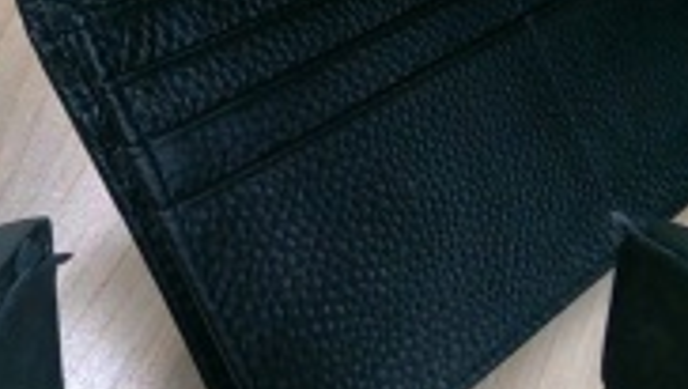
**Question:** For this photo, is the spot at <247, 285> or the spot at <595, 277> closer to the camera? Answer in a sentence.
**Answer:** For the spot at <247, 285> versus the spot at <595, 277>, closer to the camera is the spot at <247, 285>.

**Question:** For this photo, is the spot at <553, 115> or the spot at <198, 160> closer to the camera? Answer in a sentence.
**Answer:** For the spot at <553, 115> versus the spot at <198, 160>, closer to the camera is the spot at <198, 160>.

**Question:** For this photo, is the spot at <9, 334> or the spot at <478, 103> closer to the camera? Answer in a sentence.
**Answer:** For the spot at <9, 334> versus the spot at <478, 103>, closer to the camera is the spot at <9, 334>.

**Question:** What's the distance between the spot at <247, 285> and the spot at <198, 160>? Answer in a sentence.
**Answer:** The Euclidean distance from the spot at <247, 285> to the spot at <198, 160> measures 2.2 cm.

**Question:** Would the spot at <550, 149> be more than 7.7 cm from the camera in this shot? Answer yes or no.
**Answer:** Yes.

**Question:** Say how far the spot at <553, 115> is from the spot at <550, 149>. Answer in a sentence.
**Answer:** As the crow flies, the spot at <553, 115> to the spot at <550, 149> is 0.8 cm.

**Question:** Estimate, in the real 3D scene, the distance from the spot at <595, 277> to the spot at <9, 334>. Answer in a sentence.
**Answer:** As the crow flies, the spot at <595, 277> to the spot at <9, 334> is 13.3 cm.

